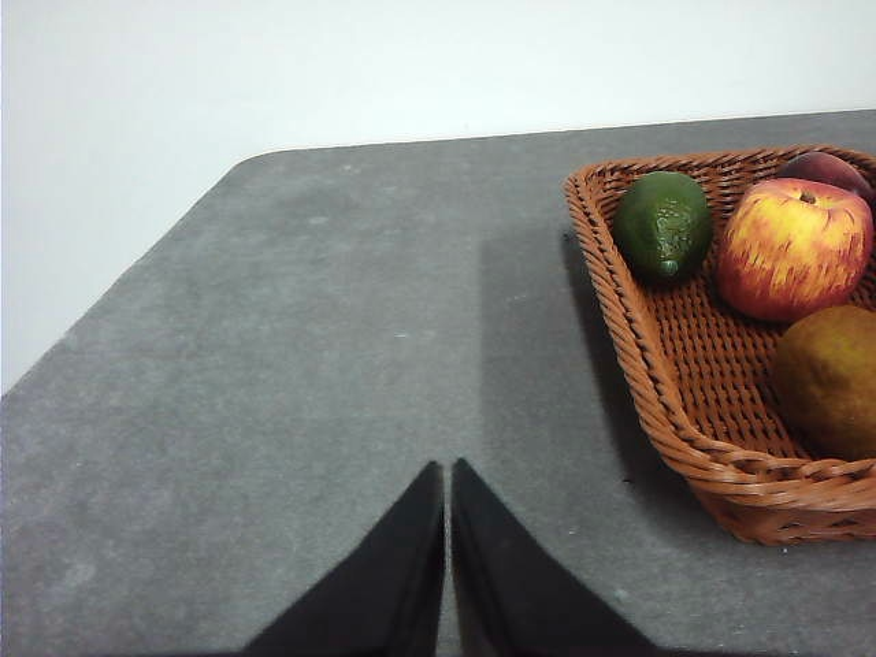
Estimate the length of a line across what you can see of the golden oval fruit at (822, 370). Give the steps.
Actual span ~ 5.8 cm
Edges: (822, 310), (822, 449)
Apparent span = 449 - 310 = 139 px
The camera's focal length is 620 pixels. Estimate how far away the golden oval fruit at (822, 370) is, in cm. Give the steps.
Distance = focal length * actual span / apparent span = 620 * 5.8 / 139 = 25.9 cm
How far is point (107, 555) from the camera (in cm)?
25.6
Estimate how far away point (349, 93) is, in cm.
68.7
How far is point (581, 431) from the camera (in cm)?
29.4
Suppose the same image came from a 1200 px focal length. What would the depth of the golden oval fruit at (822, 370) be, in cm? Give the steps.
Distance = focal length * actual span / apparent span = 1200 * 5.8 / 139 = 50.1 cm
